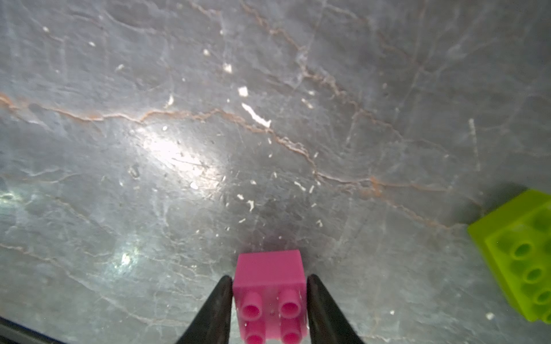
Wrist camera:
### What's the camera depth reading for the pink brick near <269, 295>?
8.1 centimetres

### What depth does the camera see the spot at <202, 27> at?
7.1 centimetres

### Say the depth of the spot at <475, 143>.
8.3 centimetres

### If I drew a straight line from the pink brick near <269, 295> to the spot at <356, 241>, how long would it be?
5.0 centimetres

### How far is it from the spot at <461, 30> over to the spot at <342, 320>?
10.7 centimetres

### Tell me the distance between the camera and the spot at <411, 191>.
9.0 centimetres

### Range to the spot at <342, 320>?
6.5 centimetres

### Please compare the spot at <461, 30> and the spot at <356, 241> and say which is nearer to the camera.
the spot at <461, 30>

